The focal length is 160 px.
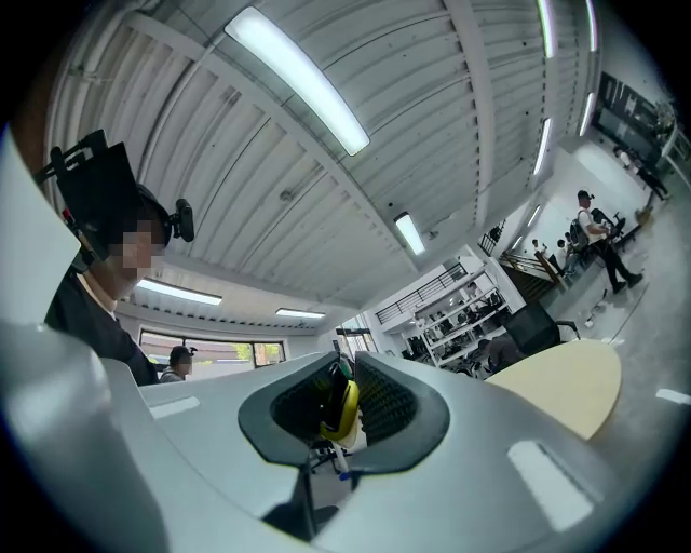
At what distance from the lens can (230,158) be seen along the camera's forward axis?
1.01 meters

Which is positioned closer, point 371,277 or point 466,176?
point 466,176

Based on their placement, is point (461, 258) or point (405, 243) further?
point (461, 258)

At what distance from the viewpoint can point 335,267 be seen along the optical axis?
2.83 meters

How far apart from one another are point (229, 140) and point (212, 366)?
4.15 metres

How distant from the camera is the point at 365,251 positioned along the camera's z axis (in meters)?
2.74

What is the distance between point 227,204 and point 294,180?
706 mm

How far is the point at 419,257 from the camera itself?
11.796ft

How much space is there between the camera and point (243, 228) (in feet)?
5.24

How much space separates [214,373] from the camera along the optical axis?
2.65 m

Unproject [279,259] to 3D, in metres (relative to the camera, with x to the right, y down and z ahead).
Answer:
(-0.968, -0.193, 2.195)

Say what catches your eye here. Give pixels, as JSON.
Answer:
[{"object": "table", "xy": [561, 389]}, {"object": "knife", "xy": [343, 407]}]

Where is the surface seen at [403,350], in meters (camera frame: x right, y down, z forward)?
(2.377, 3.296, 6.383)

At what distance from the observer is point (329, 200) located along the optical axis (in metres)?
1.72

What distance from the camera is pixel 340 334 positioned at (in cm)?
593.0

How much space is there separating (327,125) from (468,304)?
3474mm

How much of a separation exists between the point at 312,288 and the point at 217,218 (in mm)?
2089

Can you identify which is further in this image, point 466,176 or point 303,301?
point 303,301
